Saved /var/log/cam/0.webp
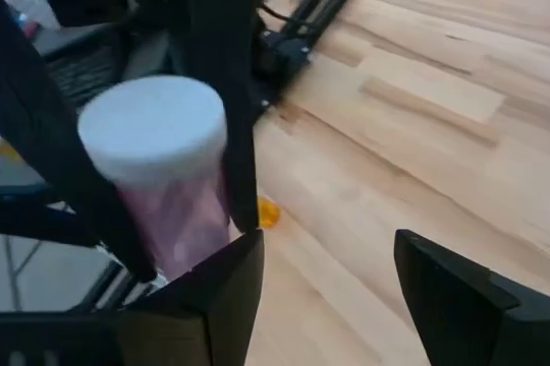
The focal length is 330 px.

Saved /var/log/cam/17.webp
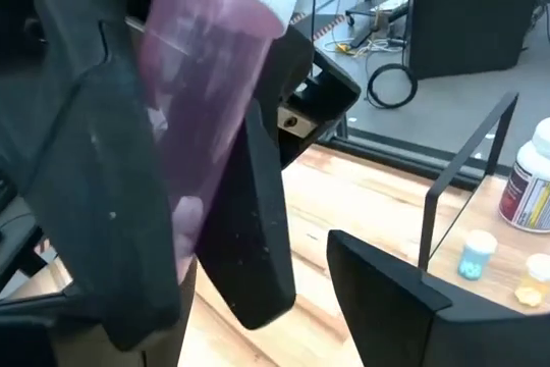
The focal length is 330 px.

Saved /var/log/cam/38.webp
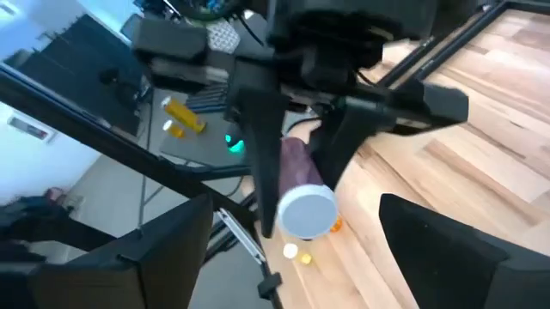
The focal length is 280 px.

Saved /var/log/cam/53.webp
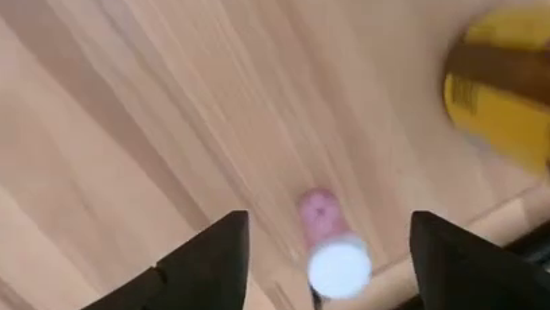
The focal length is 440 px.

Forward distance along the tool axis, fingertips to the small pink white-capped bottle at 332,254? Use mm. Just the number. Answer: 61
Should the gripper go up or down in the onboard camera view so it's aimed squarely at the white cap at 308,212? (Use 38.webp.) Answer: down
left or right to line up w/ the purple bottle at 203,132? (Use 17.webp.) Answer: left
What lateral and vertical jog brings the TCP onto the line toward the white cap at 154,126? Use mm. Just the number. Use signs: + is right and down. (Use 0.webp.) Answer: (-37, -45)
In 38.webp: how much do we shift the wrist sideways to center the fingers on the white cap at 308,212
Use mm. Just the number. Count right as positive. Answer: 6
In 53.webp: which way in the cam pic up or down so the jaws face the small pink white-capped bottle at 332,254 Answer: down
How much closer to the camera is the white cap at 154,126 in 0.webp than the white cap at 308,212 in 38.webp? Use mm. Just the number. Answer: 67
